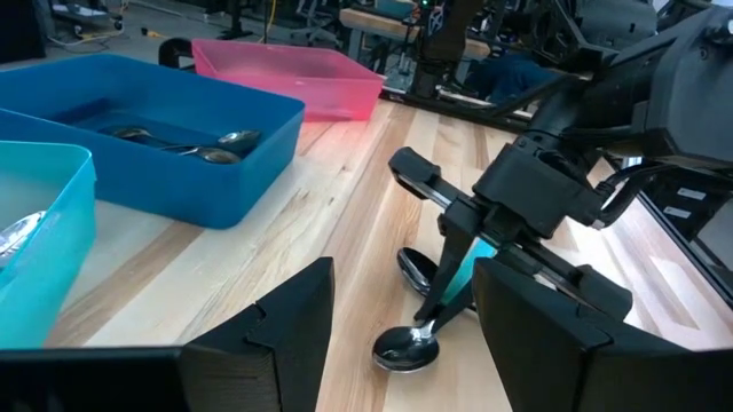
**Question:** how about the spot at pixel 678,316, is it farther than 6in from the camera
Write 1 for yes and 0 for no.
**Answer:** 1

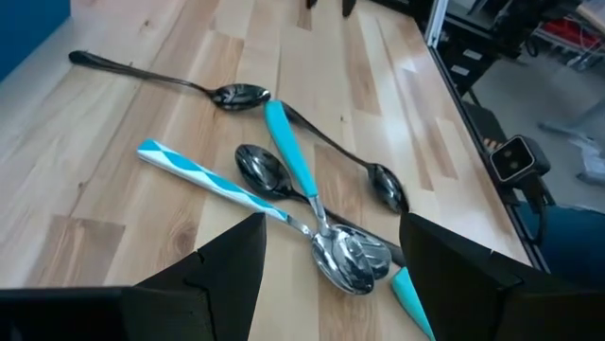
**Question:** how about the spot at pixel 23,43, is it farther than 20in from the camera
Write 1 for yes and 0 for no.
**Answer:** 0

